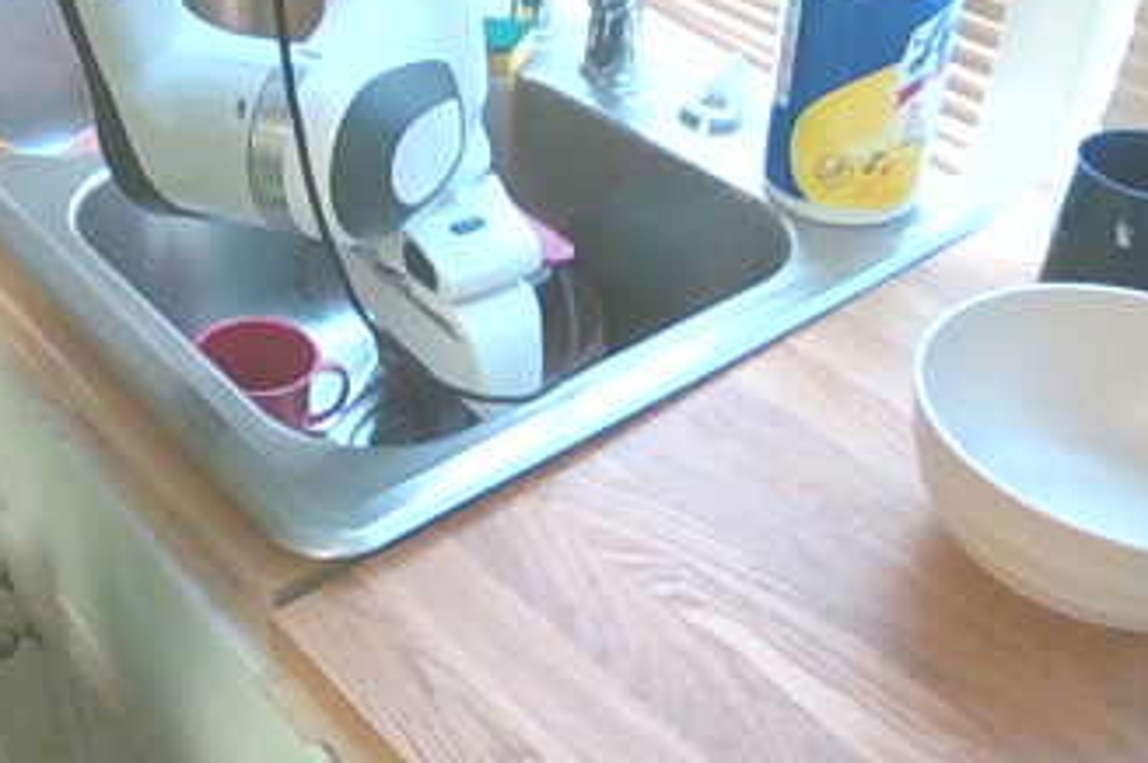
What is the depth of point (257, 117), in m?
0.659
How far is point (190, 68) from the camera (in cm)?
68.3
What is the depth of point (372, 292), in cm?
87.3
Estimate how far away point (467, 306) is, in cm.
75.0
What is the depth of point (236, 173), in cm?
67.2
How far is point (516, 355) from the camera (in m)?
0.764
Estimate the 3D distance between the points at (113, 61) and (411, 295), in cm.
23.7
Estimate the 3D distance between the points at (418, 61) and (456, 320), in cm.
14.6
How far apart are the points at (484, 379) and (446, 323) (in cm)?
4.8
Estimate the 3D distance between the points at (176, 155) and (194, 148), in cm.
1.2
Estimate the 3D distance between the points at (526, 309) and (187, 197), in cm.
19.3
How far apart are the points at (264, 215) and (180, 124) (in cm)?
6.0
